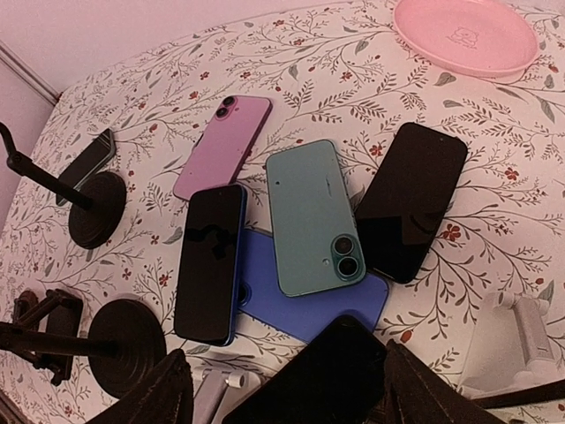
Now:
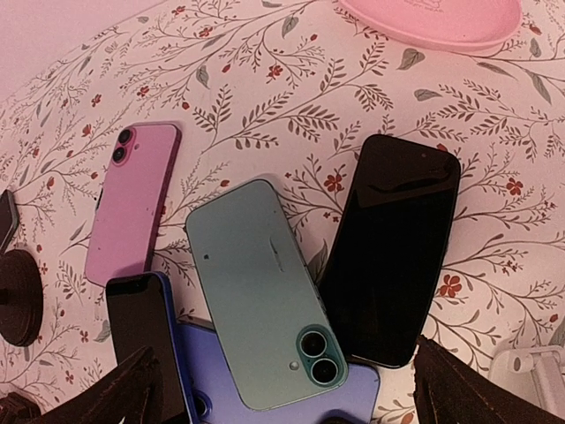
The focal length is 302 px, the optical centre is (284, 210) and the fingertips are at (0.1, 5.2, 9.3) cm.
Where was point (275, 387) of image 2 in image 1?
[308, 276]
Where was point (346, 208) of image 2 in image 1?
[381, 166]
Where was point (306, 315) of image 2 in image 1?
[342, 227]
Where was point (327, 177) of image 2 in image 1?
[372, 146]
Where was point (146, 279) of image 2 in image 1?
[230, 189]
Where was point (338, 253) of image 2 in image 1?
[371, 194]
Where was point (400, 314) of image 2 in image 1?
[410, 242]
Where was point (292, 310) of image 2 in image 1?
[332, 223]
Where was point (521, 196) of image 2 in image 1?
[516, 181]
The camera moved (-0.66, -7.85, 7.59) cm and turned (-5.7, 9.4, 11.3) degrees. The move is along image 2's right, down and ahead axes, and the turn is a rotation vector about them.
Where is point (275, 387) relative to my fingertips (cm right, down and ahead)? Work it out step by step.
In image 1: (308, 276)
Lens distortion: too large to triangulate
Depth ~ 16.1 cm
Right of the camera ~ -0.5 cm
Down from the camera ~ 10.7 cm
From the fingertips = (right, down, depth) - fingertips = (-0.5, 10.7, 16.1) - (0.1, 5.2, 9.3) = (-0.6, 5.5, 6.8) cm
Between the fingers? no
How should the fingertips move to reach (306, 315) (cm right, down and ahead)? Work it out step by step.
In image 1: (342, 227)
Lens distortion: small
Corrected for the turn = (342, 227) rotated by (5.7, -9.4, -11.3) degrees = (291, 190)
Shift in y = 190 - 315 = -125 px
Pixels from centre = 190 - 210 = -20 px
Depth = (focal length * move down - pixels from centre * move ahead) / shift = (302 * (-7.85) - (-20) * 7.59) / (-125) = (-2370.7 - (-151.8)) / (-125) = -2218.9 / (-125) = 17.8 cm
Right of the camera ~ 1.4 cm
Down from the camera ~ 6.5 cm
From the fingertips = (right, down, depth) - fingertips = (1.4, 6.5, 17.8) - (0.1, 5.2, 9.3) = (1.3, 1.3, 8.5) cm
Between the fingers? no
